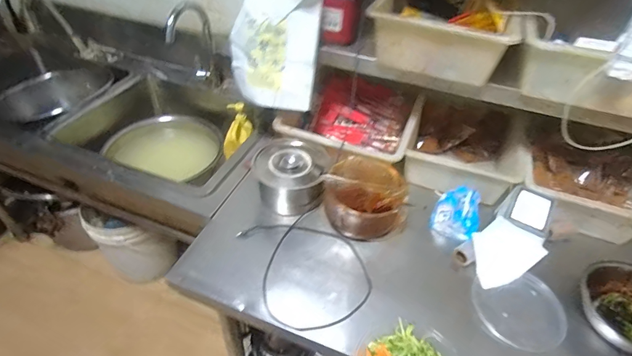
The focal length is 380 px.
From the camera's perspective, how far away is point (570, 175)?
0.93m

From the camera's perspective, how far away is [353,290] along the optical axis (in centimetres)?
73.7

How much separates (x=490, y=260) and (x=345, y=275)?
30.1 centimetres

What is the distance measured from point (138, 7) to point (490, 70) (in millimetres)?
1290

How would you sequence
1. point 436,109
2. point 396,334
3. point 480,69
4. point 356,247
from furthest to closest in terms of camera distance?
point 436,109, point 356,247, point 480,69, point 396,334

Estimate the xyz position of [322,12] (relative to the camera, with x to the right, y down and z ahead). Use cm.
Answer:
(1.4, -35.3, 79.7)

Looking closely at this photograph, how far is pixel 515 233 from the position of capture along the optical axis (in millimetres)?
772

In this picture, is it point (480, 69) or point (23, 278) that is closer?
point (480, 69)

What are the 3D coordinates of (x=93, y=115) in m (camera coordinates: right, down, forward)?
(-0.751, -0.211, 1.265)

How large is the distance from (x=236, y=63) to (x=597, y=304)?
37.03 inches

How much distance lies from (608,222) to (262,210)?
776 millimetres

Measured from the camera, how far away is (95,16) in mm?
1470

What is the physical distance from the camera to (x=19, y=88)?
1.45 m

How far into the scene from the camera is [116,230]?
1.40 m

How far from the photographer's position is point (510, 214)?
79.0 cm

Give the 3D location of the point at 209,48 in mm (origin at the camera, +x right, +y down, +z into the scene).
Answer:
(-361, -438, 1267)

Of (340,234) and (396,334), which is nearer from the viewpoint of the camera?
(396,334)

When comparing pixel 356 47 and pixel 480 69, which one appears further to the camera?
pixel 356 47

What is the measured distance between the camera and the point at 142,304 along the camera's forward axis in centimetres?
174.7

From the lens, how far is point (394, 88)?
1115 millimetres

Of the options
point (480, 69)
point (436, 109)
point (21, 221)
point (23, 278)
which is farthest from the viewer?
point (23, 278)

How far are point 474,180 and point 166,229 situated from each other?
128.3 centimetres

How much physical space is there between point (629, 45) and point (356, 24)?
493mm
